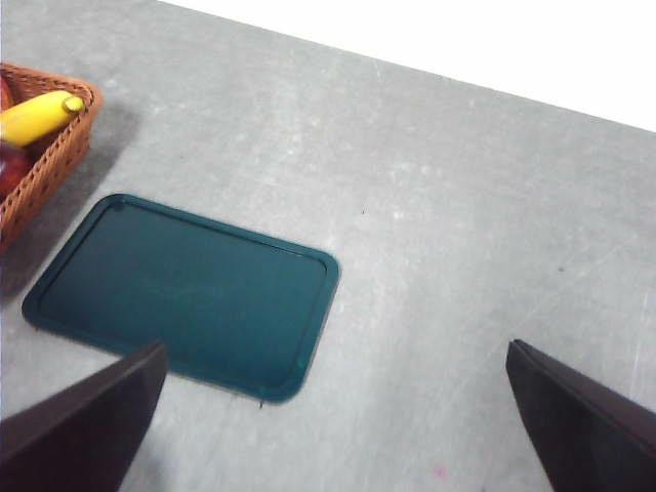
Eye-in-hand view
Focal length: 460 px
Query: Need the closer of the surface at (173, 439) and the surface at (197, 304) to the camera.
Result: That would be the surface at (173, 439).
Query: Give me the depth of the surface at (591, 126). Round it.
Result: It's 0.65 m away.
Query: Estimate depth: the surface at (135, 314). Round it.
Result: Roughly 0.43 m.
